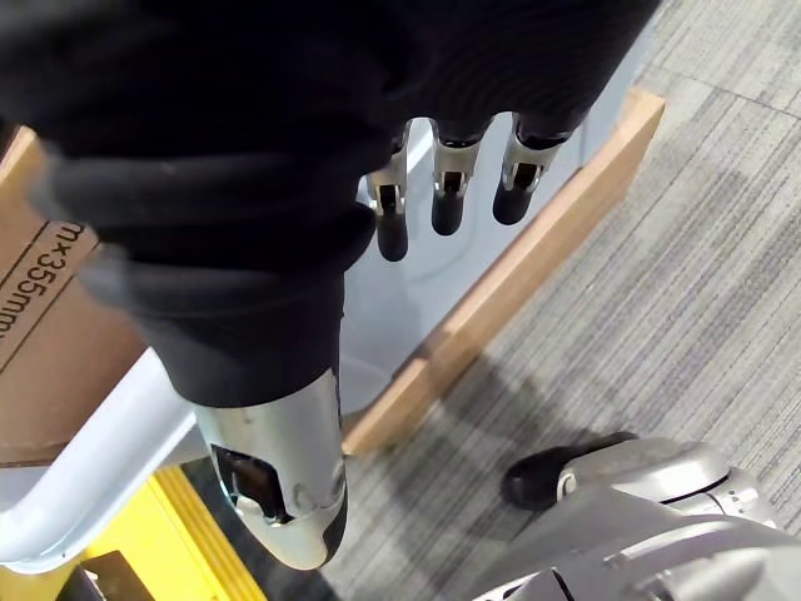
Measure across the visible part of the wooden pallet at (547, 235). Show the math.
Physical size ≈ 54.3 cm
Endpoints: (356, 455), (665, 101)
Size in the image = sqrt((665 - 356)^2 + (455 - 101)^2) = 470 px
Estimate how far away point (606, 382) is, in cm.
53.7
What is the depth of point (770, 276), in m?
0.492
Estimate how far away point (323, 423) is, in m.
0.076
